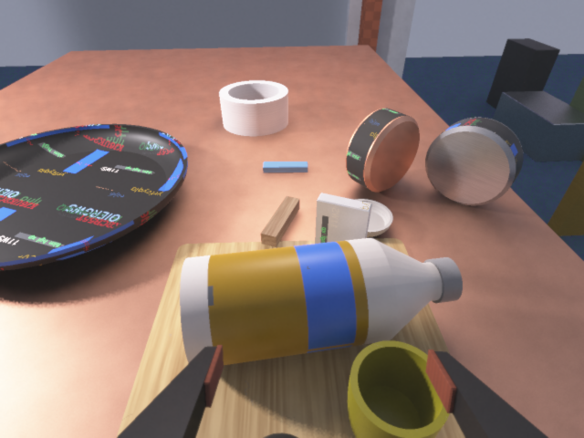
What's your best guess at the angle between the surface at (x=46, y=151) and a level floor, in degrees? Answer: 32
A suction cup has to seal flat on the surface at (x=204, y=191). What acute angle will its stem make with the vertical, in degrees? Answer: 0
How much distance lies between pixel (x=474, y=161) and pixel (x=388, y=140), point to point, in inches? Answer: 3.3
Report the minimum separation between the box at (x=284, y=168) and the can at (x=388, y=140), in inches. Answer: 2.2
